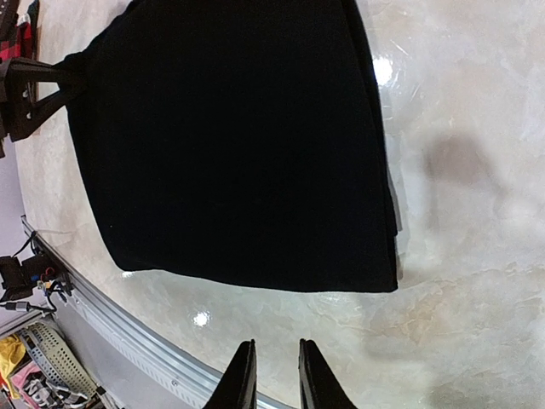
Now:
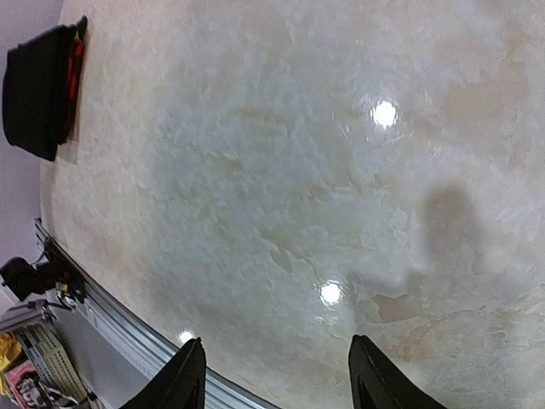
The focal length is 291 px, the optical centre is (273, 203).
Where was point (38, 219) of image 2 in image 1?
[24, 215]
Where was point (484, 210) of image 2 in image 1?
[501, 125]
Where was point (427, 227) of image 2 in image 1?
[425, 154]
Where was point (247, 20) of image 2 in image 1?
out of view
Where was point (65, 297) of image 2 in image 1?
[55, 292]
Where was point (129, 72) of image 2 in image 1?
[75, 40]
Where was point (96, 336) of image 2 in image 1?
[89, 329]
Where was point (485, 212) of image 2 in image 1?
[504, 128]
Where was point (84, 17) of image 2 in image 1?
[36, 0]
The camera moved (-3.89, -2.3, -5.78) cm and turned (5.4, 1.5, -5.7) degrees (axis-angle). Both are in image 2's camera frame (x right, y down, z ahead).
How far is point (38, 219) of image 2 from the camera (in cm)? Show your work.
Match in image 1: (24, 215)
Lens distortion: too large to triangulate
Depth ≈ 61.1 cm
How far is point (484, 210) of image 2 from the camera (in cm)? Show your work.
Match in image 1: (501, 125)
Lens distortion: too large to triangulate
Depth ≈ 18.2 cm
